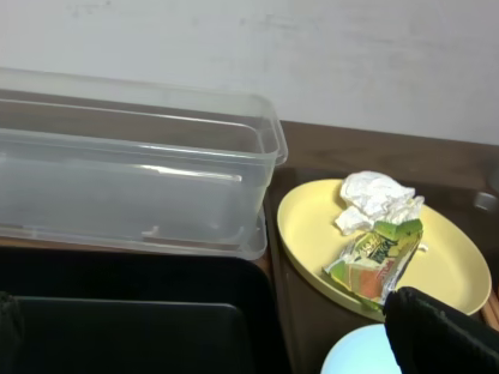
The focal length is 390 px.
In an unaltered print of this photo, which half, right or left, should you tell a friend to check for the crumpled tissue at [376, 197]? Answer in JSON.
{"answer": "right"}
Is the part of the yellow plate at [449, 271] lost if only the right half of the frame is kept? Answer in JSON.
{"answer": "no"}
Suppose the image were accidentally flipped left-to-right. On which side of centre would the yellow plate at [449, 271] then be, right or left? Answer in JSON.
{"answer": "left"}
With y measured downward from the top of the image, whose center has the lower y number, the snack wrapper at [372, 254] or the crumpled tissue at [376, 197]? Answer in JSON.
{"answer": "the crumpled tissue"}
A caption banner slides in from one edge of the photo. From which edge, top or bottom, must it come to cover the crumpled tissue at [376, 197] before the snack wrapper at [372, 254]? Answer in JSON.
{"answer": "top"}
